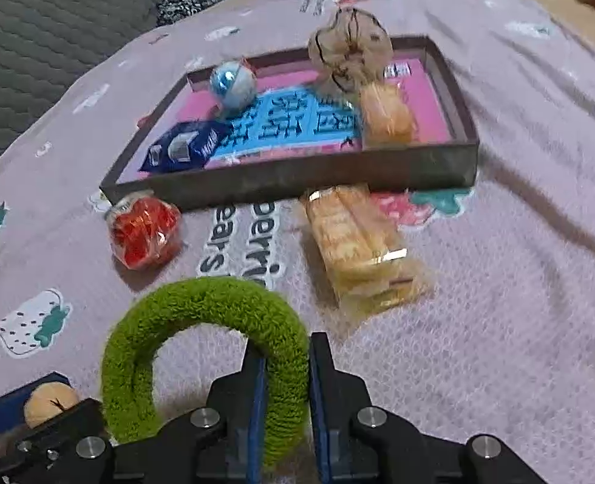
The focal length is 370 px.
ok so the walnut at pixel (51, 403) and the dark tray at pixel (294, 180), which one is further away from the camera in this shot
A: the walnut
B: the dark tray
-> B
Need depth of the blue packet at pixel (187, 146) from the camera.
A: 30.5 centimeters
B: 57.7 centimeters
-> A
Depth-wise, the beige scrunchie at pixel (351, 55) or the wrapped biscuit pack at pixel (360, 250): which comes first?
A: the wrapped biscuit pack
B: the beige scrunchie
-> A
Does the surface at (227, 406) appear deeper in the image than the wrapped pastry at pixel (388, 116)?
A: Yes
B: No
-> B
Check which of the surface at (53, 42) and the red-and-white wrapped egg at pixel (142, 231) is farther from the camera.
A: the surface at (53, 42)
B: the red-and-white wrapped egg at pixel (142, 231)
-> A
